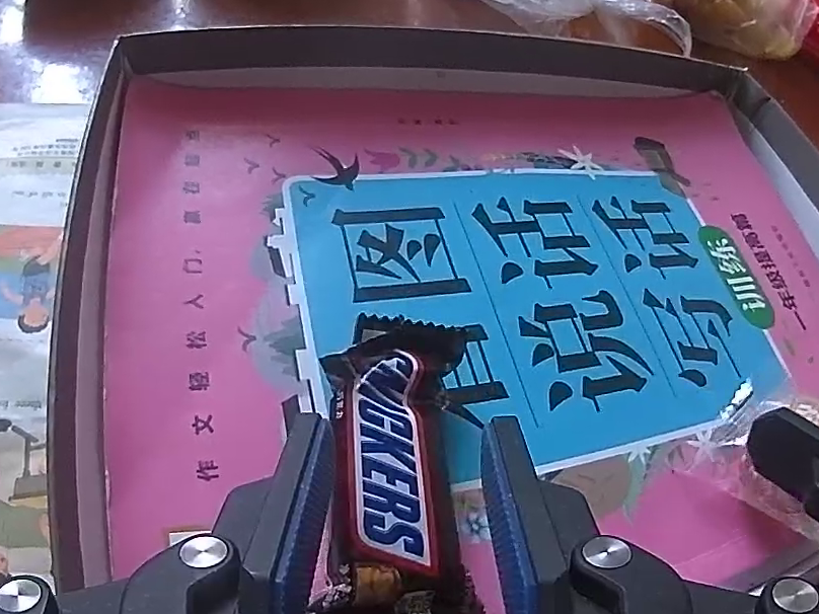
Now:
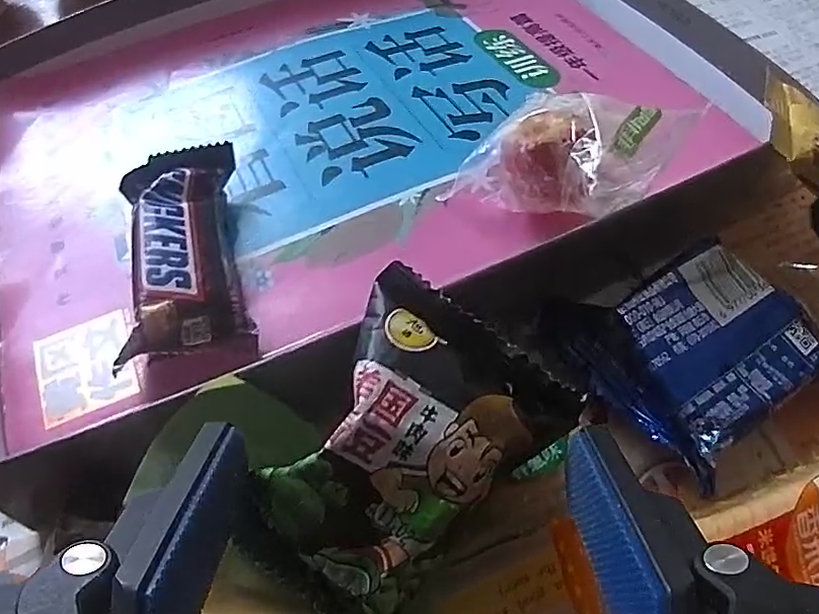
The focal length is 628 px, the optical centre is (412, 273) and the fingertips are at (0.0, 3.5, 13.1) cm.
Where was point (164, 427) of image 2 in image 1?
out of view
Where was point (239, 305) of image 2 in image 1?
[469, 582]
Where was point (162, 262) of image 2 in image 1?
[387, 509]
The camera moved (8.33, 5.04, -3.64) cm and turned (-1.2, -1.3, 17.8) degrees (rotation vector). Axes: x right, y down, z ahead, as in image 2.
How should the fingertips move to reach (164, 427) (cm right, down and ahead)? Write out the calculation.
In image 1: out of view, so can't triangulate
Depth ≈ 12.6 cm
Right of the camera ≈ -5.4 cm
Down from the camera ≈ 3.3 cm
From the fingertips = (right, down, depth) - fingertips = (-5.4, 3.3, 12.6) - (0.0, 3.5, 13.1) = (-5.4, -0.2, -0.5) cm
Between the fingers? no
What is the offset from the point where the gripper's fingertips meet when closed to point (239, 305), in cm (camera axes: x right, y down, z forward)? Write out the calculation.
In image 1: (469, 582)
Lens distortion: large, but it has little effect on this depth
Without the rotation = (469, 582) rotated by (1.2, 1.3, -17.8) degrees = (572, 533)
Parallax in x = 572 - 239 = 333 px
Pixels from centre = 572 - 412 = 160 px
Depth = (focal length * move right - pixels from centre * move ahead) / parallax = (628 * 8.33 - 160 * (-3.64)) / 333 = (5231.24 - (-582.4)) / 333 = 5813.64 / 333 = 17.5 cm
Right of the camera = (x - centre x) * depth / focal length = (239 - 412) * 17.5 / 628 = -4.8 cm
Down from the camera = (y - centre y) * depth / focal length = (305 - 273) * 17.5 / 628 = 0.9 cm
From the fingertips = (right, down, depth) - fingertips = (-4.8, 0.9, 17.5) - (0.0, 3.5, 13.1) = (-4.8, -2.6, 4.4) cm
Between the fingers? no
